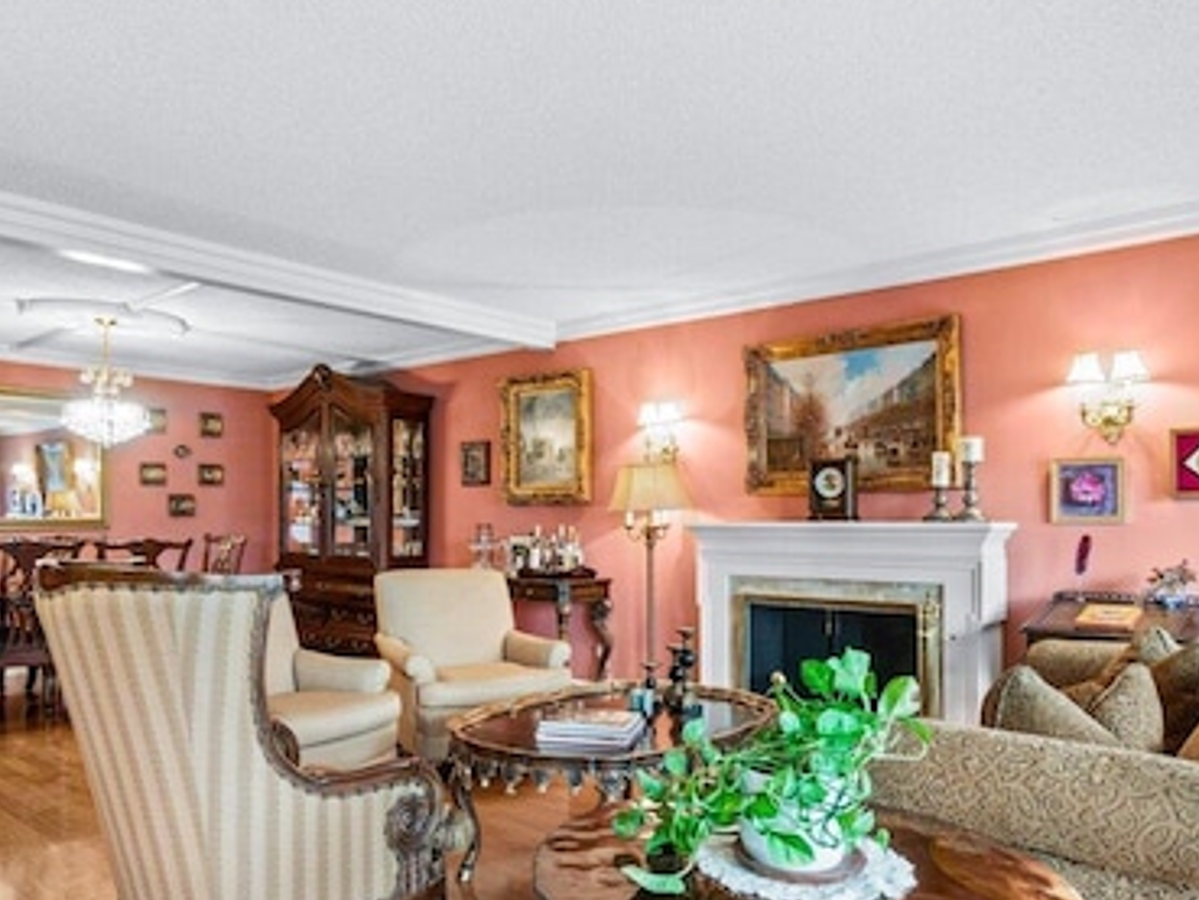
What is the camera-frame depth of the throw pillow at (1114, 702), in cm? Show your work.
Edges: (1066, 694), (1160, 695)
Physical span across the view ≈ 20.2 cm
Span in the image = √((1160 - 1066)² + (695 - 694)²) = 94 px
Focal length ≈ 930 px
Depth = focal length × physical span / span in the image = 930 × 20.2 / 94 = 199.9 cm
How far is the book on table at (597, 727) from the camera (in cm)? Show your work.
Edges: (535, 727), (645, 730)
Physical span across the view ≈ 31.7 cm
Span in the image = √((645 - 535)² + (730 - 727)²) = 110 px
Depth = focal length × physical span / span in the image = 930 × 31.7 / 110 = 268.0 cm
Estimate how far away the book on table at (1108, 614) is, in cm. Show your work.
Edges: (1075, 615), (1140, 617)
Physical span across the view ≈ 25.3 cm
Span in the image = √((1140 - 1075)² + (617 - 615)²) = 65 px
Depth = focal length × physical span / span in the image = 930 × 25.3 / 65 = 362.0 cm
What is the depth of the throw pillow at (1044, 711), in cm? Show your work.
Edges: (983, 717), (1120, 743)
Physical span across the view ≈ 29.1 cm
Span in the image = √((1120 - 983)² + (743 - 717)²) = 139 px
Depth = focal length × physical span / span in the image = 930 × 29.1 / 139 = 194.7 cm
